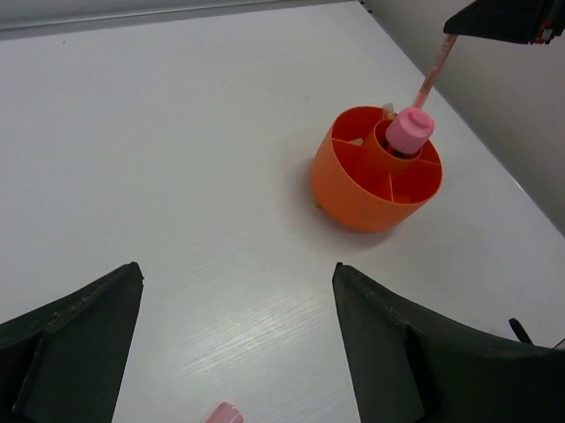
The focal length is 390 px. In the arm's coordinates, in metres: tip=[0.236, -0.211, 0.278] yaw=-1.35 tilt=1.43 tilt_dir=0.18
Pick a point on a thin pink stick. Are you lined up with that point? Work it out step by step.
Thin pink stick: pixel (450, 39)
Spot straight below the gripper: (176, 387)
Offset right in the picture ≈ 0.234 m
Offset up in the picture ≈ 0.311 m
Picture right, in the arm's axes = (cos(yaw), sin(yaw)) = (cos(-1.35), sin(-1.35)) = (0.219, -0.976)
Picture up, in the arm's axes = (-sin(yaw), cos(yaw)) = (0.976, 0.219)
Move = offset right × picture right + offset up × picture up = 0.234 × (0.219, -0.976) + 0.311 × (0.976, 0.219) = (0.355, -0.160) m
New position = tip + move = (0.236, -0.211) + (0.355, -0.160) = (0.591, -0.371) m
Distance to move = √(0.355² + (-0.160)²) = 0.389 m
Lined up (within 0.02 m)? 0.389 ≥ 0.02, so no
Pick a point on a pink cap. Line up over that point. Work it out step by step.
Pink cap: pixel (410, 130)
Spot straight below the gripper: (176, 387)
Offset right in the picture ≈ 0.211 m
Offset up in the picture ≈ 0.237 m
Picture right, in the arm's axes = (cos(yaw), sin(yaw)) = (cos(-1.35), sin(-1.35)) = (0.219, -0.976)
Picture up, in the arm's axes = (-sin(yaw), cos(yaw)) = (0.976, 0.219)
Move = offset right × picture right + offset up × picture up = 0.211 × (0.219, -0.976) + 0.237 × (0.976, 0.219) = (0.278, -0.154) m
New position = tip + move = (0.236, -0.211) + (0.278, -0.154) = (0.514, -0.365) m
Distance to move = √(0.278² + (-0.154)²) = 0.318 m
Already lined up (within 0.02 m)? 0.318 ≥ 0.02, so no
